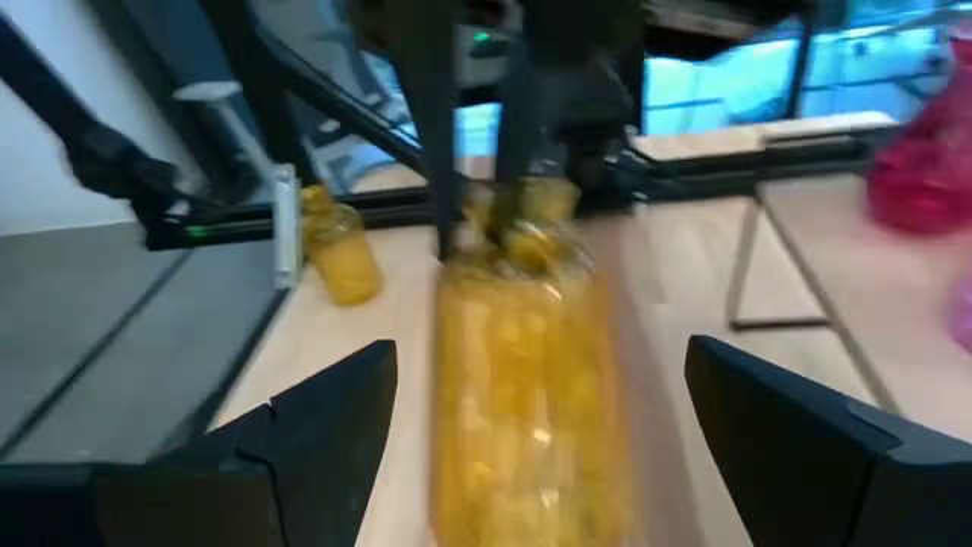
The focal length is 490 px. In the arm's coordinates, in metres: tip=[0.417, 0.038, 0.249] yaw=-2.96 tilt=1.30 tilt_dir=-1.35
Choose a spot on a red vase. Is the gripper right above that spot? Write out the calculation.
Red vase: pixel (919, 177)
Where the gripper would land: (553, 426)
Offset right in the image ~ 0.207 m
Offset up in the image ~ 0.163 m
Image right, in the arm's axes = (cos(yaw), sin(yaw)) = (cos(-2.96), sin(-2.96)) = (-0.984, -0.181)
Image up, in the arm's axes = (-sin(yaw), cos(yaw)) = (0.181, -0.984)
Move = offset right * image right + offset up * image up = 0.207 * (-0.984, -0.181) + 0.163 * (0.181, -0.984) = (-0.174, -0.198) m
Target = tip + move = (0.417, 0.038) + (-0.174, -0.198) = (0.243, -0.160) m
Length of the move = sqrt((-0.174)**2 + (-0.198)**2) = 0.264 m
Lined up (within 0.02 m)? 0.264 >= 0.02, so no
